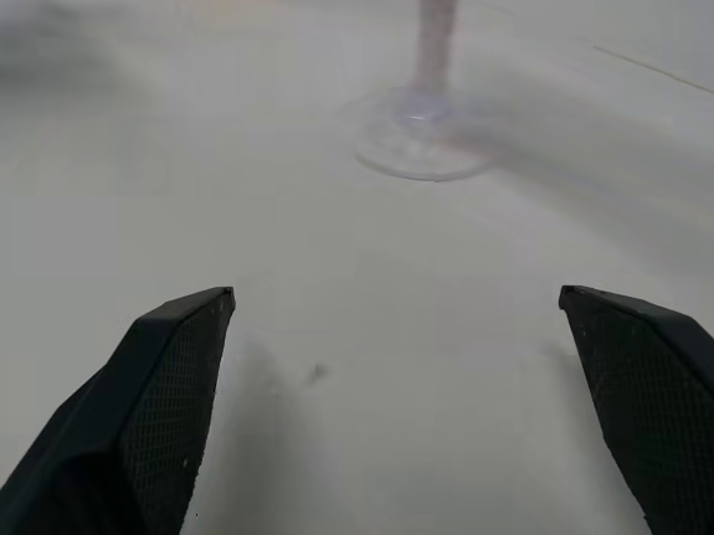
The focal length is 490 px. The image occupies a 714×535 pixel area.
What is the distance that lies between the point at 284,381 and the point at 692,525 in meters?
0.086

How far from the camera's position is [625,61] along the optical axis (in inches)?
10.26

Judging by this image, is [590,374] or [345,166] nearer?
[590,374]

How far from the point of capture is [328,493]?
0.338ft

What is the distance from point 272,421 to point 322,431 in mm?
12

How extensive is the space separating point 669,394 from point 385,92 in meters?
0.196

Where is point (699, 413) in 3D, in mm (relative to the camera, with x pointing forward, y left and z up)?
(64, -44, -19)

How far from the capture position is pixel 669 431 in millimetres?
69

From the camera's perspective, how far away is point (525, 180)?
0.190 meters

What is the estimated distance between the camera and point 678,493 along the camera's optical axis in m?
0.067

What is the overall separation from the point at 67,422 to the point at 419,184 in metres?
0.152

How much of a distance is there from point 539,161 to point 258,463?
0.157 m

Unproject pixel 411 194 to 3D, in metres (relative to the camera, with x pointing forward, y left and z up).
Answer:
(0.185, -0.021, 0.028)

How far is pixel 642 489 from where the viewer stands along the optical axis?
0.075 m

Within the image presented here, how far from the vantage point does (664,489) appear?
0.070 meters

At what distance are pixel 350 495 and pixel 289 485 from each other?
13 mm

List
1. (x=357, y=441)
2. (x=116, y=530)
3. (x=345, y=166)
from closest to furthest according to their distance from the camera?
(x=116, y=530)
(x=357, y=441)
(x=345, y=166)

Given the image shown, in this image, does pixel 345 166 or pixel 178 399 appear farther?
pixel 345 166

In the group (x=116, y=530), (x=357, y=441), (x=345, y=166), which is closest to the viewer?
(x=116, y=530)

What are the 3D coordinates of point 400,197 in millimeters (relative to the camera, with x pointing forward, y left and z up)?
(183, -16, 26)

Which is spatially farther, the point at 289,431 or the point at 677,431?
the point at 289,431

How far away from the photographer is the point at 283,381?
125 millimetres

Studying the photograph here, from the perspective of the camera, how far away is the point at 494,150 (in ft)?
0.667
